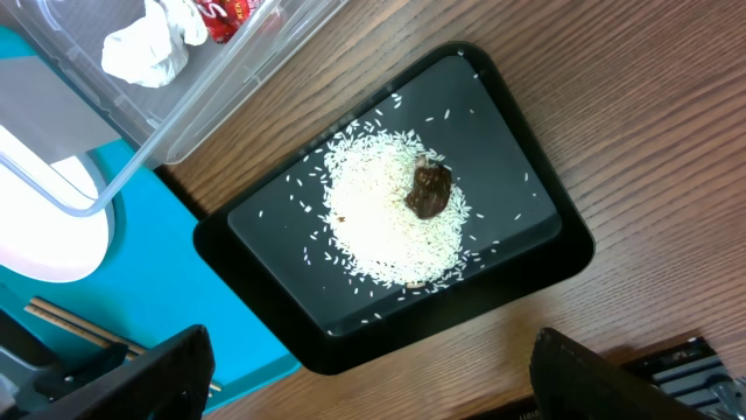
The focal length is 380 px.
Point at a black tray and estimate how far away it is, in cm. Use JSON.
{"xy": [500, 128], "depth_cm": 27.5}
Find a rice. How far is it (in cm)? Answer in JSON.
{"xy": [373, 222], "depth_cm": 32.3}
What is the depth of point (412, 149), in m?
0.291
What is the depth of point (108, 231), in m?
0.362
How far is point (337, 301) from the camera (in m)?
0.369
